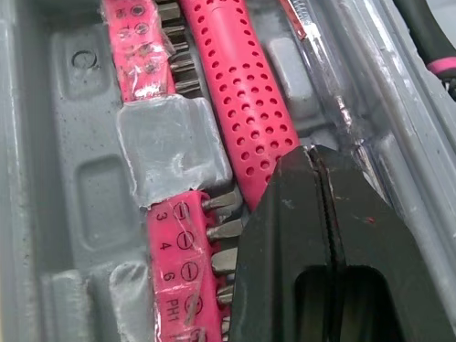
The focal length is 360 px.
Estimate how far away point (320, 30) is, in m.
0.128
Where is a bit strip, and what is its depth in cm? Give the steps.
Location: (132, 37)
Edges: (110, 47), (163, 36)
Size in the image = √((163 − 110)² + (47 − 36)²) = 54 px
Actual size ≈ 1.7 cm
Depth = focal length × actual size / size in the image = 360 × 1.7 / 54 = 11.3 cm
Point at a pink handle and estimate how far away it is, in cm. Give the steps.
Location: (233, 65)
Edges: (209, 92), (270, 70)
Size in the image = √((270 − 209)² + (92 − 70)²) = 65 px
Actual size ≈ 2.1 cm
Depth = focal length × actual size / size in the image = 360 × 2.1 / 65 = 11.6 cm
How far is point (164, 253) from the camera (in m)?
0.095
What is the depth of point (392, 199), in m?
0.109
